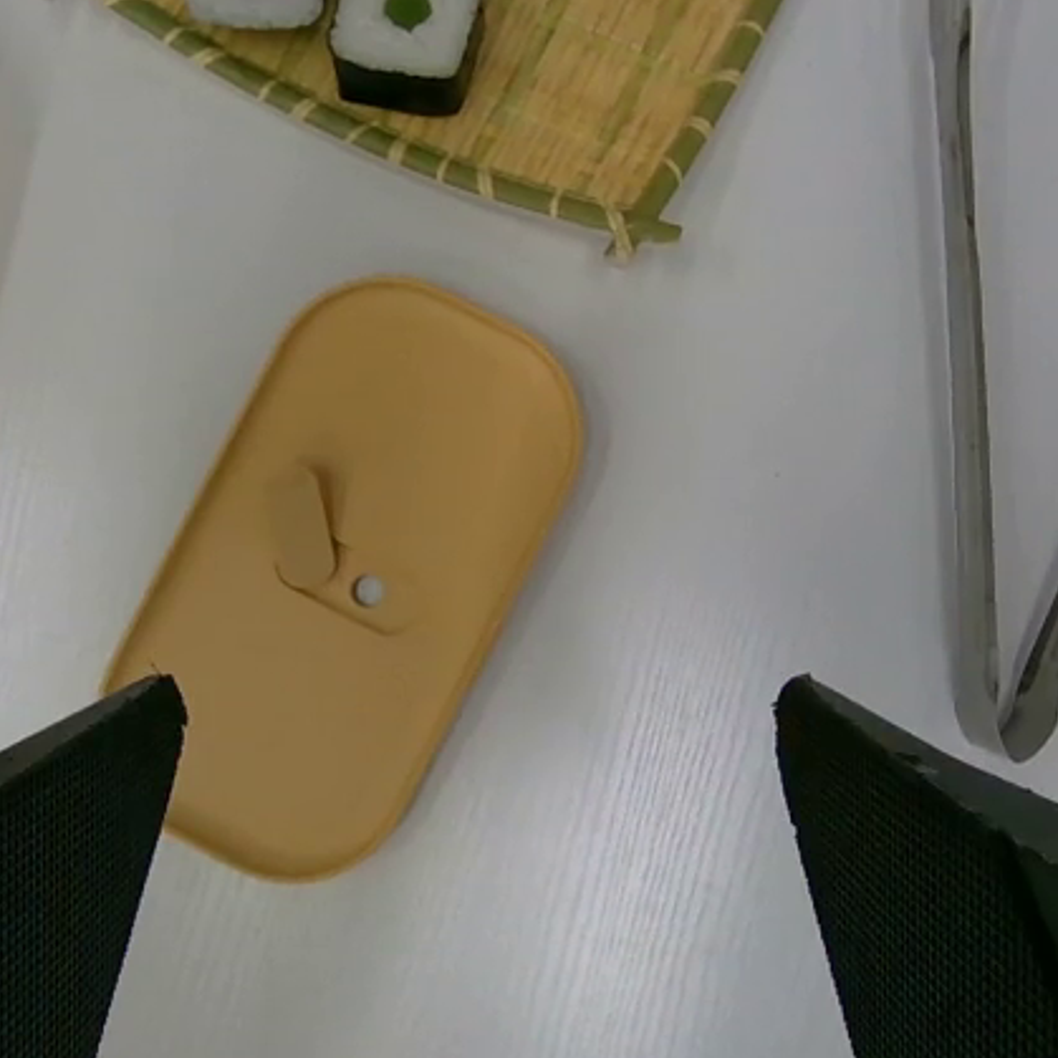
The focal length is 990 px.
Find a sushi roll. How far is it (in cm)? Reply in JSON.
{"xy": [405, 34], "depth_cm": 29.0}
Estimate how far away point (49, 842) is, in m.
0.105
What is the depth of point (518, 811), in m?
0.311
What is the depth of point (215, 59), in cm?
30.7
